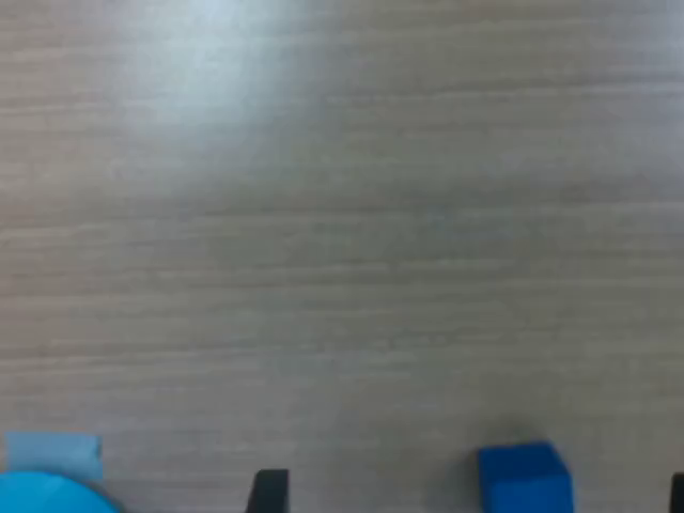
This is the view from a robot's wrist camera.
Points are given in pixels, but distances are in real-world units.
the spot at [198, 412] → the spot at [673, 61] length:
19.4 centimetres
the spot at [41, 217] z distance from camera:
22.0 centimetres
the spot at [389, 89] camera depth:
21.3 centimetres
3D dist the spot at [585, 59] to the spot at [200, 56]:
12.3 centimetres
